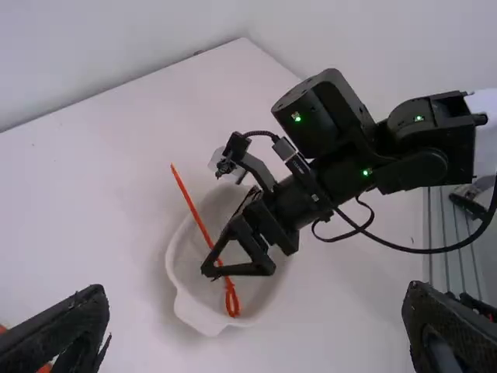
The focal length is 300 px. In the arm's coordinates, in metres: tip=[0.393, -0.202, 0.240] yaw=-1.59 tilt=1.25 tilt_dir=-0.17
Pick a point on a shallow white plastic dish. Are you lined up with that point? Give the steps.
Shallow white plastic dish: at (182, 298)
Spot straight below the gripper: below the image
Gap right in the image ≈ 0.017 m
Gap up in the image ≈ 0.094 m
Image right, in the arm's axes = (cos(yaw), sin(yaw)) = (cos(-1.59), sin(-1.59)) = (-0.019, -1.000)
Image up, in the arm's axes = (-sin(yaw), cos(yaw)) = (1.000, -0.019)
Move = gap right · image right + gap up · image up = 0.017 · (-0.019, -1.000) + 0.094 · (1.000, -0.019) = (0.094, -0.019) m
New position = tip + move = (0.393, -0.202) + (0.094, -0.019) = (0.487, -0.221) m
Length of the move = √(0.094² + (-0.019)²) = 0.096 m
Lined up (within 0.02 m)? 0.096 ≥ 0.02, so no
